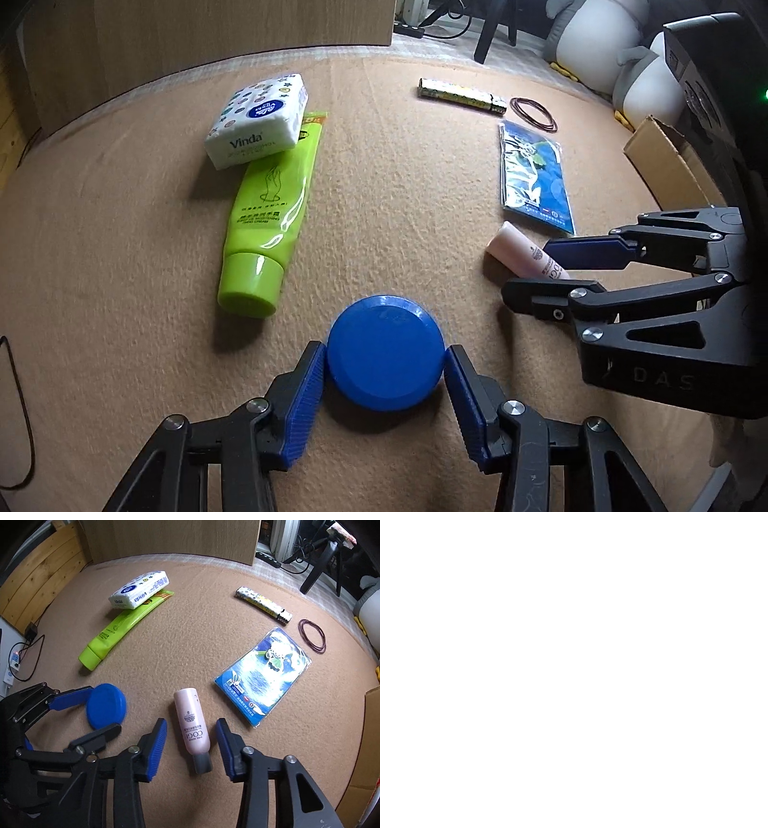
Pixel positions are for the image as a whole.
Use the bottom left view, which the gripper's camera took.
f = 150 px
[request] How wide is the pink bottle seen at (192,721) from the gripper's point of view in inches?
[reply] 0.8 inches
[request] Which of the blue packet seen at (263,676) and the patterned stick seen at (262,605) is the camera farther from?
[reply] the patterned stick
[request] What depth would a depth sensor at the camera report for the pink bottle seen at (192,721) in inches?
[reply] 4.4 inches
